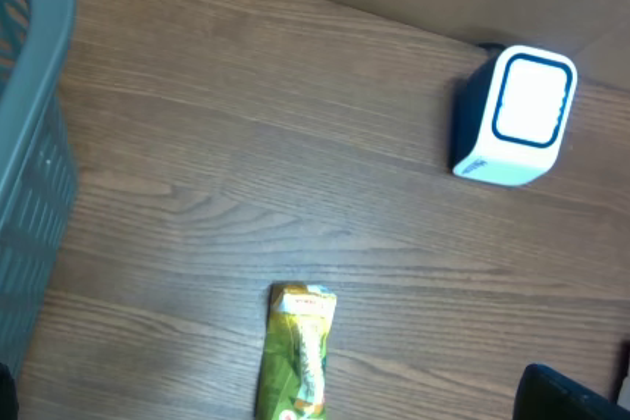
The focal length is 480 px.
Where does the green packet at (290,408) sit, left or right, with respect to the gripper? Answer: Should be right.
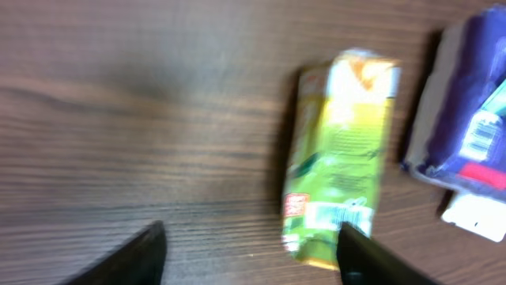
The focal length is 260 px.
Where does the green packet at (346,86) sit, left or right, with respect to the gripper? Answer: Should be right.
